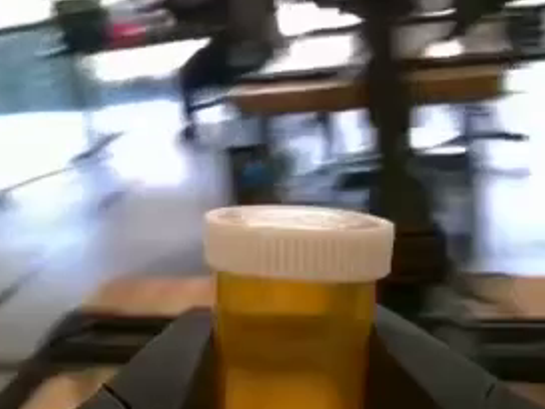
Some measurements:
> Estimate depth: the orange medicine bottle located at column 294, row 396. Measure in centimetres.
9cm
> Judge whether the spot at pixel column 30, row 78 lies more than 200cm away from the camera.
yes
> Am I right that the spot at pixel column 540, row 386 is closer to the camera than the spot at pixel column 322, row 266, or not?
no
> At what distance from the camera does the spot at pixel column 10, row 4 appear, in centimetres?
380cm
